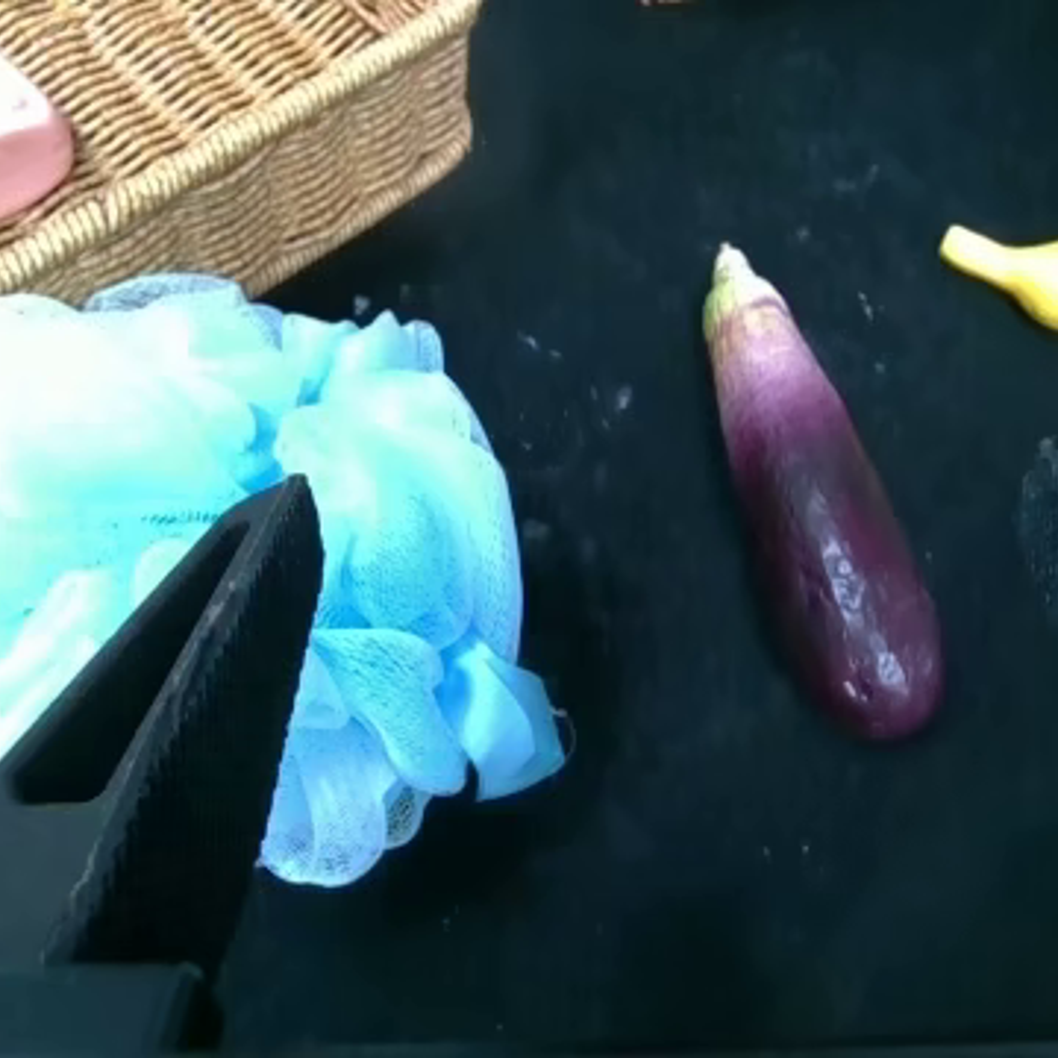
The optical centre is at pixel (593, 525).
- Using a camera-centered coordinate system with x forward, y left, z up, where is the purple eggplant, in centimetres?
= (25.8, -7.2, -2.4)
